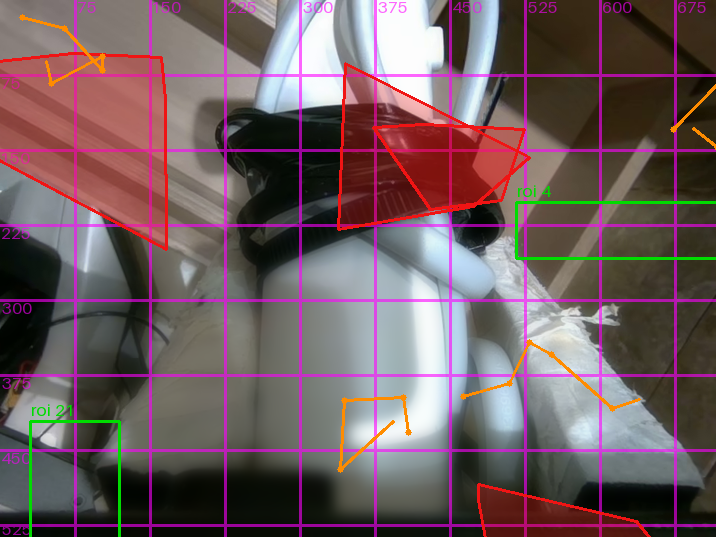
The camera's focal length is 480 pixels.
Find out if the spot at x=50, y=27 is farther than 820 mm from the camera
No

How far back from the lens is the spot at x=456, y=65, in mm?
540 mm

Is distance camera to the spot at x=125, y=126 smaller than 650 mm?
Yes

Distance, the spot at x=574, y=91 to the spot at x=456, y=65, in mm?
150 mm

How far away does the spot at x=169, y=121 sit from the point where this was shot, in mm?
500 mm

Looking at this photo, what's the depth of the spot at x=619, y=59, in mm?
506 mm

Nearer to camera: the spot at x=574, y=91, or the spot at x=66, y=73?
The spot at x=66, y=73

